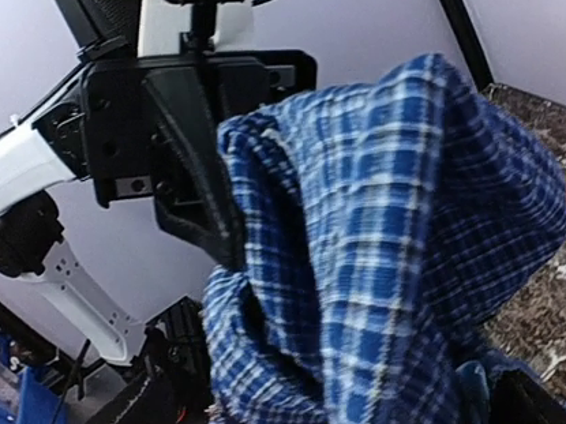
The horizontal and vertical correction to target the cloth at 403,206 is 0.010 m to the right and 0.052 m up.
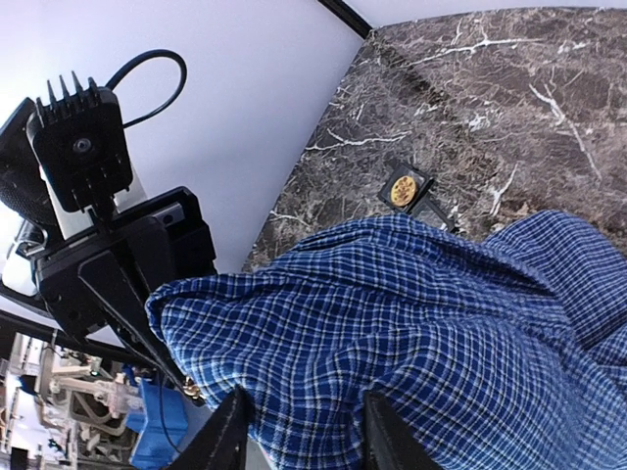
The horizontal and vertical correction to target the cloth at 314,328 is 0.003 m to the right and 0.013 m up.
